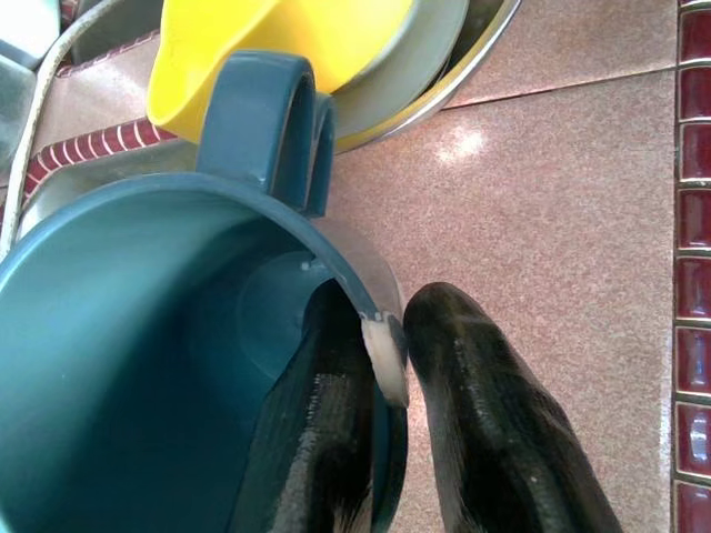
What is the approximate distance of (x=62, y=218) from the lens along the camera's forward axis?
0.07 metres

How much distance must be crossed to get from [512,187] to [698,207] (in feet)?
0.17

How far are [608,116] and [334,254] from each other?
120 millimetres

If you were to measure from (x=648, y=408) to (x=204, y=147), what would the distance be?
5.06 inches

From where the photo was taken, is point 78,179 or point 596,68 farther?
point 78,179

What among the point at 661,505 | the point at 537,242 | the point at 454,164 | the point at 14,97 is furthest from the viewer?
the point at 14,97

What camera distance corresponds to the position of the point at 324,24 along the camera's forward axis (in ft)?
0.43

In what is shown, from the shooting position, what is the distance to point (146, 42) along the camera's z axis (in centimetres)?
31.7

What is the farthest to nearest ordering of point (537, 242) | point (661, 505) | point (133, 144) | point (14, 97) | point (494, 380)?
point (14, 97) → point (133, 144) → point (537, 242) → point (661, 505) → point (494, 380)

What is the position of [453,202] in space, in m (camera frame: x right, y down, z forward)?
(0.035, -0.023, 0.162)

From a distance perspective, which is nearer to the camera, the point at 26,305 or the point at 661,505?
the point at 26,305

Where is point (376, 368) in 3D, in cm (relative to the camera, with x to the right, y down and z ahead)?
(0.3, 1.6, 6.9)

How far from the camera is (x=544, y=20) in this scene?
159 millimetres

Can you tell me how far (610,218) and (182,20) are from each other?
0.17 metres

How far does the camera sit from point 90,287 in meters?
0.09

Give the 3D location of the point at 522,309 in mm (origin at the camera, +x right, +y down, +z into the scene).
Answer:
(52, 14, 141)

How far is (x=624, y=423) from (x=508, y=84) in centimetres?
11.8

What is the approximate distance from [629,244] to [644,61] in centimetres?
6.0

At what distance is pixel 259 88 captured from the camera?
8.8 cm

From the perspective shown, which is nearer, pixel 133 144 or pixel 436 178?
pixel 436 178

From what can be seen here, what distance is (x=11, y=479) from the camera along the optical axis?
7.5cm

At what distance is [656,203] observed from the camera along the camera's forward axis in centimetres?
12.9

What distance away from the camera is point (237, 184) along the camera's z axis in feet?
0.24
